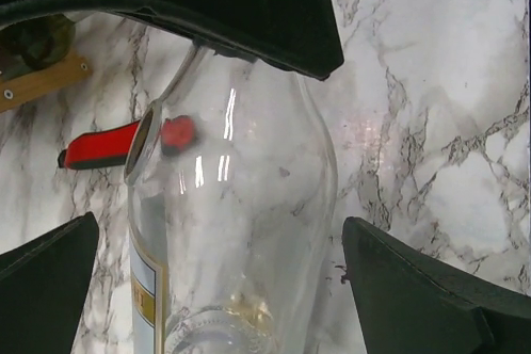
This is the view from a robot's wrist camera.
Does the end effector have to travel left to line up with the dark labelled bottle at 29,46?
yes
How far into the scene is the dark labelled bottle at 29,46, counting from the camera?
About 35.6 centimeters.
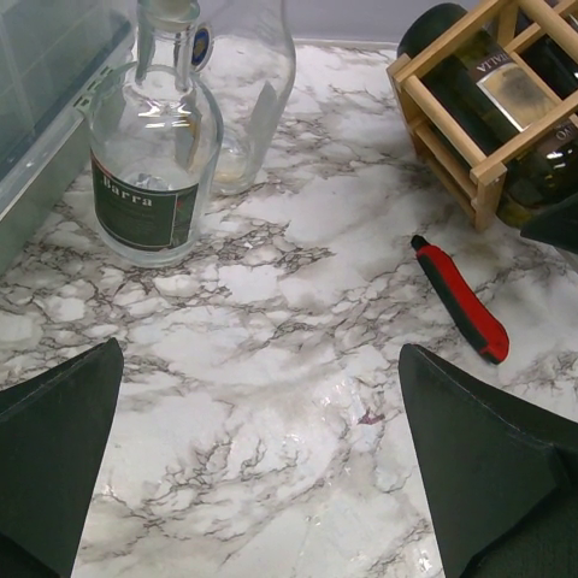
Does the end effector have to travel left to line up with the wine bottle at 482,87?
no
How far into the scene is the wine bottle at 482,87, counting from the camera?
About 39.1 centimeters.
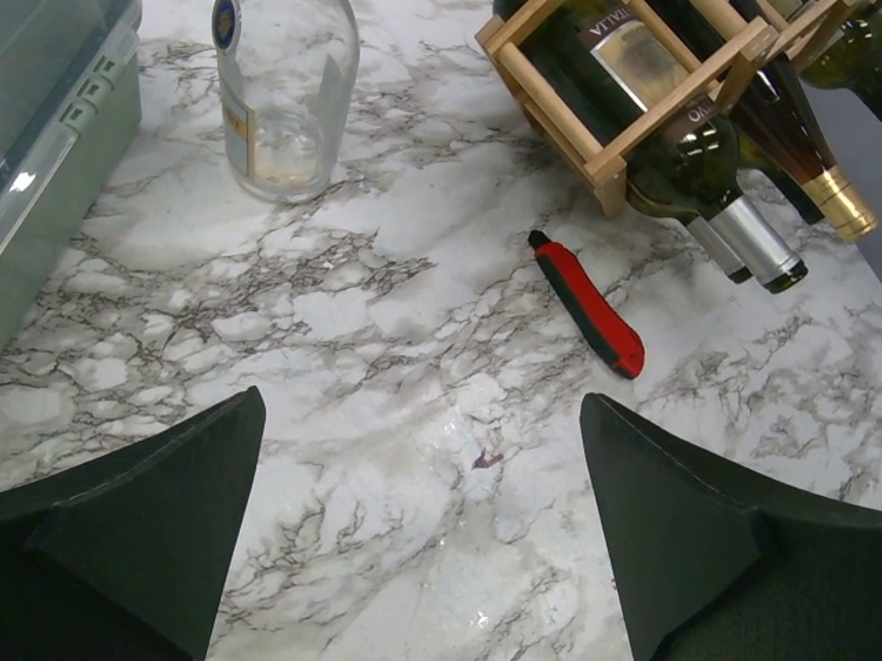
Does the end effector have to travel left to line up with the translucent plastic box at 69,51?
yes
How far into the scene is the translucent plastic box, counting from the camera?
About 29.8 centimeters.
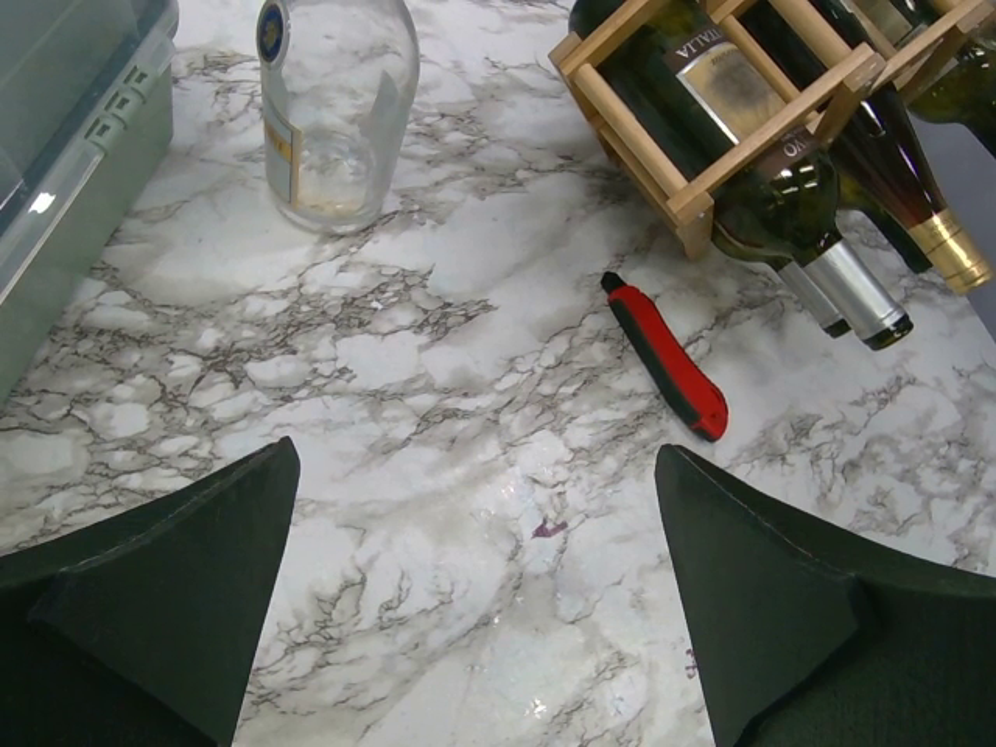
Does the end effector have to travel left to line up with the red utility knife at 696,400?
no
How far into the scene is the translucent plastic box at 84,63, counting from the camera?
About 29.4 centimeters.
